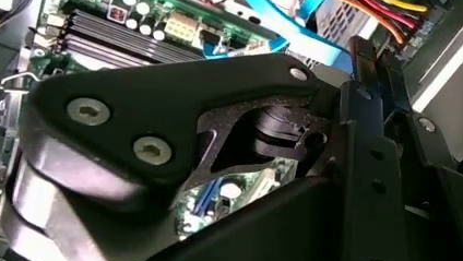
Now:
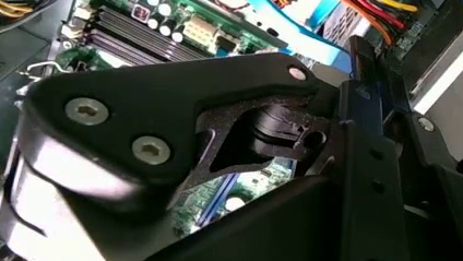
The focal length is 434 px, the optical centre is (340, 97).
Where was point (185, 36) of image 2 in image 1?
[166, 33]
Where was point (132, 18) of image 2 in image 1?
[109, 19]
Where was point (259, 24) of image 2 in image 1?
[240, 13]
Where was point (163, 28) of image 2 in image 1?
[143, 28]
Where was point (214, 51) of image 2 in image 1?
[200, 46]
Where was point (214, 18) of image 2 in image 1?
[194, 12]
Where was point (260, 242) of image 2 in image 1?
on the gripper
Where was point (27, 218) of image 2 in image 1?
on the gripper
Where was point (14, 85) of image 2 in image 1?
out of view
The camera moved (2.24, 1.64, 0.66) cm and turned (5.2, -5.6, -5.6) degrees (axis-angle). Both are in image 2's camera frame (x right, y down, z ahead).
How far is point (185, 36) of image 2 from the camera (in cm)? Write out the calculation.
In image 1: (166, 33)
Lens distortion: small
Corrected for the turn = (166, 33) rotated by (-5.2, 5.6, 5.6) degrees = (220, 60)
Shift in x = 220 - 185 = 35 px
Pixels from centre = 220 - 340 = -120 px
Depth = (focal length * move right - pixels from centre * move ahead) / shift = (434 * 2.24 - (-120) * 0.66) / 35 = (972.16 - (-79.2)) / 35 = 1051.36 / 35 = 30.0 cm
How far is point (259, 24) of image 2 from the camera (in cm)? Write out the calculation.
In image 1: (240, 13)
Lens distortion: small
Corrected for the turn = (240, 13) rotated by (-5.2, 5.6, 5.6) degrees = (291, 47)
Shift in x = 291 - 259 = 32 px
Pixels from centre = 291 - 340 = -49 px
Depth = (focal length * move right - pixels from centre * move ahead) / shift = (434 * 2.24 - (-49) * 0.66) / 32 = (972.16 - (-32.34)) / 32 = 1004.5 / 32 = 31.4 cm
